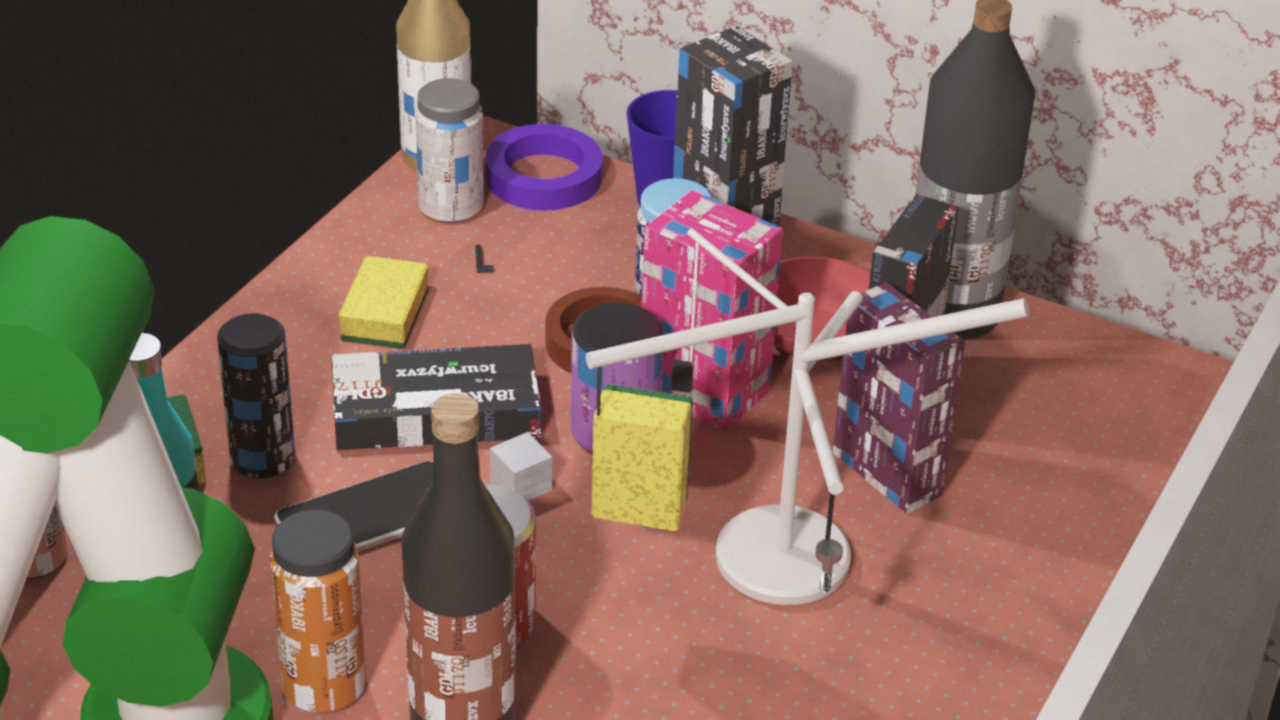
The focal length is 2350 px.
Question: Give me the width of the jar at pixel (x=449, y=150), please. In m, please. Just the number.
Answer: 0.06

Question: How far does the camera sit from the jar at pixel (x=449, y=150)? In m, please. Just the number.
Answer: 2.13

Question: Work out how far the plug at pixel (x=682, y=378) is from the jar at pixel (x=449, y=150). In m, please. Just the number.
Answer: 0.42

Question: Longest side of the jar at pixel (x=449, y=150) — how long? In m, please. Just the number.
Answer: 0.13

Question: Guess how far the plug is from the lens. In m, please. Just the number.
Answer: 1.83

